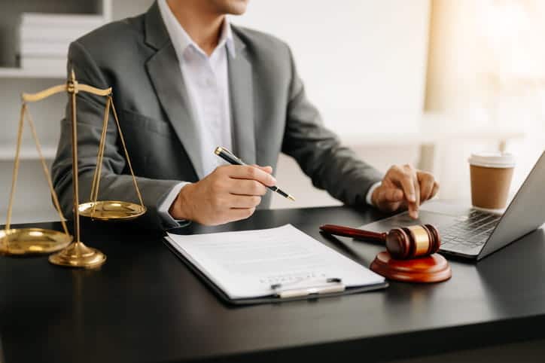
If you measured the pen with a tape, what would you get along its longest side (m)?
0.16 m
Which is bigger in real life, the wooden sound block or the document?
The document
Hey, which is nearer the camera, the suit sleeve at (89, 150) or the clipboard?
The clipboard
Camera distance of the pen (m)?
1.61 m
